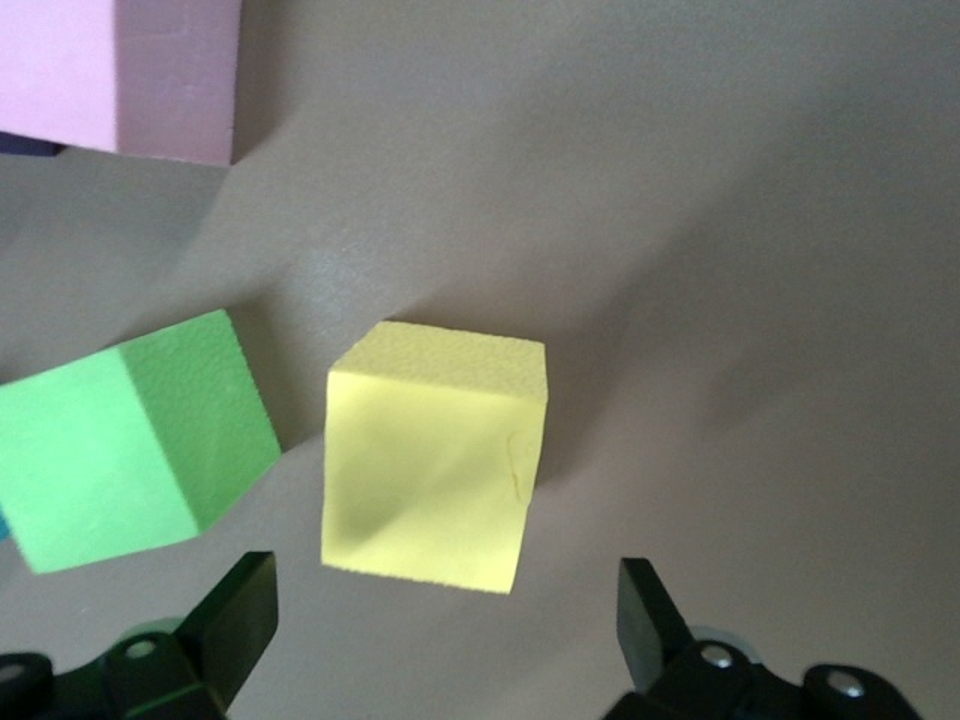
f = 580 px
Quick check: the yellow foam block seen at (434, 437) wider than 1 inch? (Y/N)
Y.
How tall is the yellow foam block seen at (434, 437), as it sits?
2.3 inches.
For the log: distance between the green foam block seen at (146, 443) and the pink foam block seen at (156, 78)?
4.0 inches.
